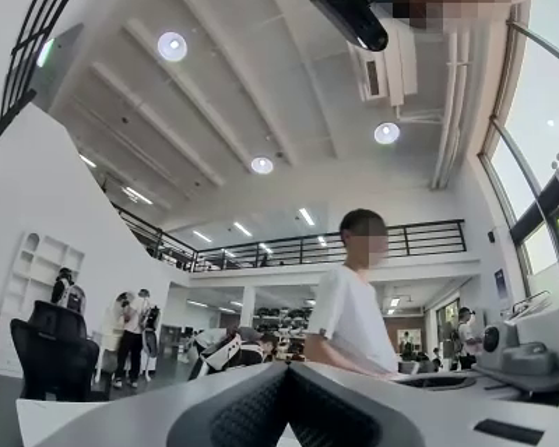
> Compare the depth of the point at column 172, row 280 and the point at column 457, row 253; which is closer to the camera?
the point at column 457, row 253
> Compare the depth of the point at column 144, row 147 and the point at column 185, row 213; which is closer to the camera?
the point at column 144, row 147
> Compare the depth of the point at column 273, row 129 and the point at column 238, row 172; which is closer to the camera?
the point at column 273, row 129
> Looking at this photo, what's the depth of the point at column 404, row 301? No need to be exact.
around 5.4 metres
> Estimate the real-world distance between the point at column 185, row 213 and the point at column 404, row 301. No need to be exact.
around 7.6 metres
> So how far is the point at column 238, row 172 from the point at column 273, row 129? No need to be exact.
around 2.0 metres
